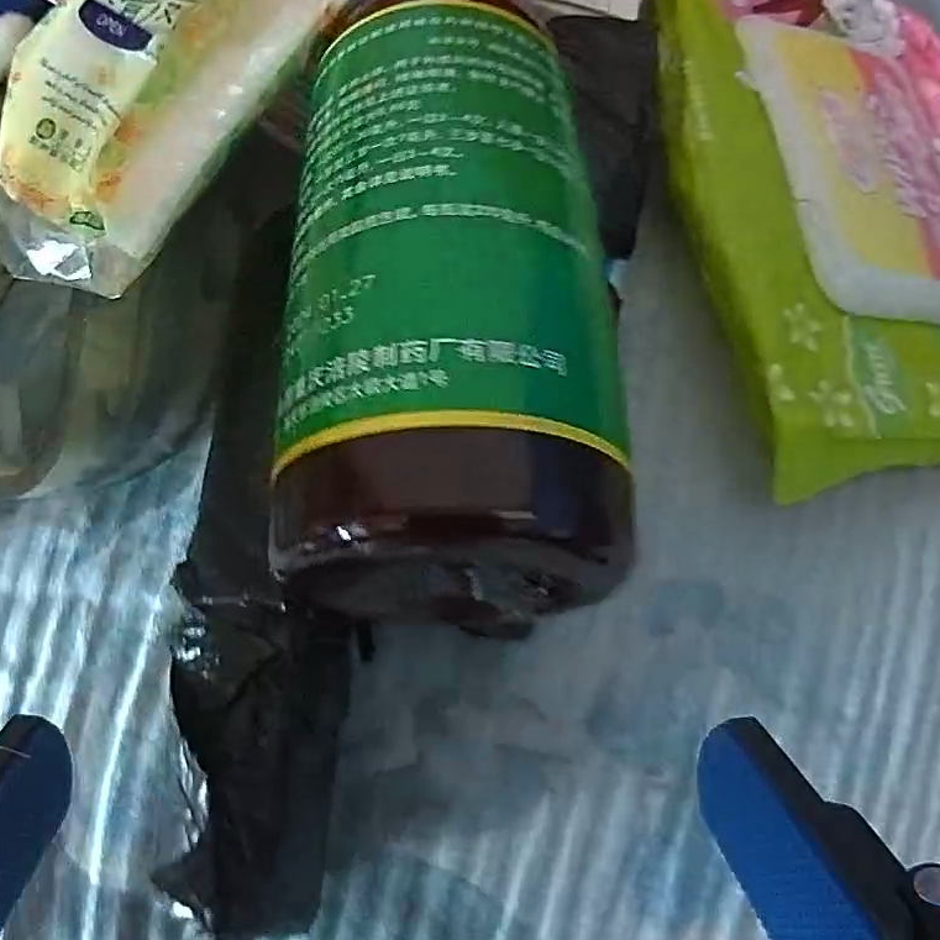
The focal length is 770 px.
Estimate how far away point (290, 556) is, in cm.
9.5
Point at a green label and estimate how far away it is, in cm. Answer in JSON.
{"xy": [445, 267], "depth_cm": 9.5}
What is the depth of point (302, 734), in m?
0.130
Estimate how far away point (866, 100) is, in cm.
15.0
